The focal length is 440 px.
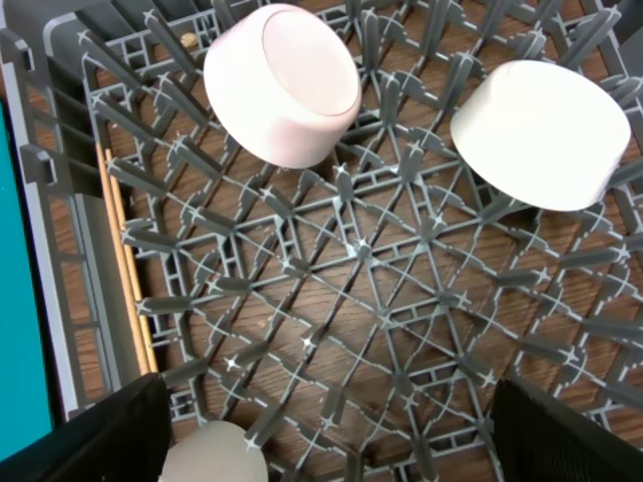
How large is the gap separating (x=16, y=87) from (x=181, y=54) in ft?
0.414

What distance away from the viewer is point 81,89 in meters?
0.411

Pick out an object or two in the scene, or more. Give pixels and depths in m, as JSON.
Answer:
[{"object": "white bowl", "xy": [543, 134], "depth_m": 0.267}, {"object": "pink bowl", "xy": [283, 86], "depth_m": 0.279}, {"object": "cup", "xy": [216, 459], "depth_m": 0.289}]

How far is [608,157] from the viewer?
269mm

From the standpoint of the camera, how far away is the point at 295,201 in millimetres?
376

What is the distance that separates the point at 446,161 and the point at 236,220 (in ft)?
0.621

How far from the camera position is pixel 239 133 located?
297mm

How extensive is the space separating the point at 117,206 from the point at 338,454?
0.282 meters

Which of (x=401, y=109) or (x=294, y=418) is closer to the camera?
(x=294, y=418)

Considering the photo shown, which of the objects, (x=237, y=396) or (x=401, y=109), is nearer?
(x=237, y=396)

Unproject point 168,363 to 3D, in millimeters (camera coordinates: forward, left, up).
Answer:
(380, 133, -106)

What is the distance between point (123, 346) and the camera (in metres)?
0.349

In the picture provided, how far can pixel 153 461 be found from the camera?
0.289 ft

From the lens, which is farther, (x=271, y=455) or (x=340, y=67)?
(x=271, y=455)

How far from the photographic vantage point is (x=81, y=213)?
1.149ft

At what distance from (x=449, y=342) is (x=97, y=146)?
0.351 metres

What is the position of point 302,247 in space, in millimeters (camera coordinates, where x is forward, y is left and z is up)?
(380, 17, -5)

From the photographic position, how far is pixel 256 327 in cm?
37.9
